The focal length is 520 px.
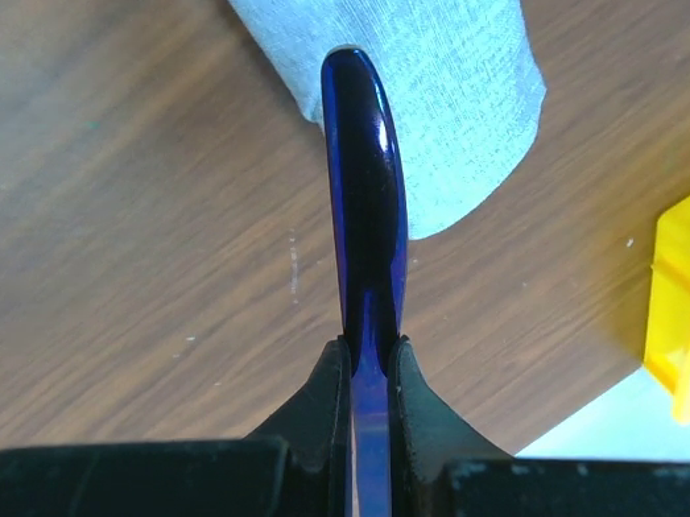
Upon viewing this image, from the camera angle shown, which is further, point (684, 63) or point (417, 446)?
point (684, 63)

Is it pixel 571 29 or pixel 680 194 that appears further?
pixel 680 194

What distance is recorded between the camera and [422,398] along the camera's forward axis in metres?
0.095

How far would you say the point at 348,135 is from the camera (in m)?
0.110

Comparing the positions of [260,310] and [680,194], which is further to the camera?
[680,194]

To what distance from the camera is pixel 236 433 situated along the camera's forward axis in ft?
0.993

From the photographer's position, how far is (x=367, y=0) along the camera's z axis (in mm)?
165

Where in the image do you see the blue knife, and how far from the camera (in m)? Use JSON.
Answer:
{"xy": [364, 201], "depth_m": 0.118}

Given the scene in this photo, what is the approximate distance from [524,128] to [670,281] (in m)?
0.216

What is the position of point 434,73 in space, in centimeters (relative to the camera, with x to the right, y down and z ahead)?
(3.2, -6.6, 18.7)

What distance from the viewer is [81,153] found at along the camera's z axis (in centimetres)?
18.2

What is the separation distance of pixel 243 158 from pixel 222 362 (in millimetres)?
111

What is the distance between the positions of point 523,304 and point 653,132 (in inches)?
5.03

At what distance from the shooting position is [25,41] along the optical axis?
15.9 cm

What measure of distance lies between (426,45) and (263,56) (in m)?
0.057

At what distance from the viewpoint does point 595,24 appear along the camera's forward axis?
23.1 centimetres

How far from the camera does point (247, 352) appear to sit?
267 mm

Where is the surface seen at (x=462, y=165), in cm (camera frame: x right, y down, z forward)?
(4.7, -3.7, 20.8)
